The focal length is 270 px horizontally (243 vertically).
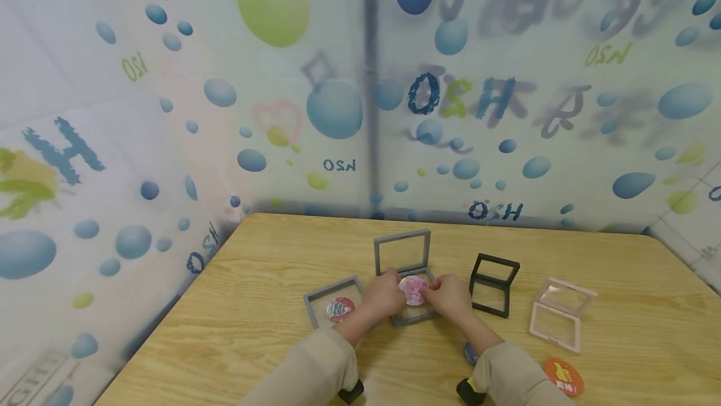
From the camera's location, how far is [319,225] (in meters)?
0.68

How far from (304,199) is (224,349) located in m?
0.41

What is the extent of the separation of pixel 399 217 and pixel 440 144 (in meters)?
0.24

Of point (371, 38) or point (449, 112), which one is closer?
point (371, 38)

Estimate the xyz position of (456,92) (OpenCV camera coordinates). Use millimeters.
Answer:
(174, -235, 513)

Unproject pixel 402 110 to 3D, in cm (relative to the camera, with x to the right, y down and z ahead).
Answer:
(7.4, -20.9, 54.8)

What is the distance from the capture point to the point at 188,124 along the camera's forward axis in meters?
0.54

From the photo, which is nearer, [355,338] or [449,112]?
[355,338]

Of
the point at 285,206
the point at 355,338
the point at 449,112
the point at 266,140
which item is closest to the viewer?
the point at 355,338

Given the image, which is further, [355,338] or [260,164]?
[260,164]

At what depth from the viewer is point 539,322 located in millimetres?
449

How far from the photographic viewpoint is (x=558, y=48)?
1.458ft

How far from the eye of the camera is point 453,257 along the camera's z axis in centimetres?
57.9

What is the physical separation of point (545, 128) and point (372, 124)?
0.35m

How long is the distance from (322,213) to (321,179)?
121mm

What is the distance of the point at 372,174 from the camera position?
64.7 cm

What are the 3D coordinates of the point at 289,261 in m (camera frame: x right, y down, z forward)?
(-0.166, 0.144, 0.581)

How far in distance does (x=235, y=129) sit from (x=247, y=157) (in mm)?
77

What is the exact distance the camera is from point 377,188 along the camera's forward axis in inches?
26.67

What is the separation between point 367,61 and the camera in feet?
1.59

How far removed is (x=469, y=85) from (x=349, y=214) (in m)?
0.44

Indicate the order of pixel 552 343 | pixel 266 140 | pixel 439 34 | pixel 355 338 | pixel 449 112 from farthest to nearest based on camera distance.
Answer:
pixel 266 140
pixel 449 112
pixel 439 34
pixel 552 343
pixel 355 338

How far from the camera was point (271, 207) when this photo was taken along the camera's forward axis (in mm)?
746
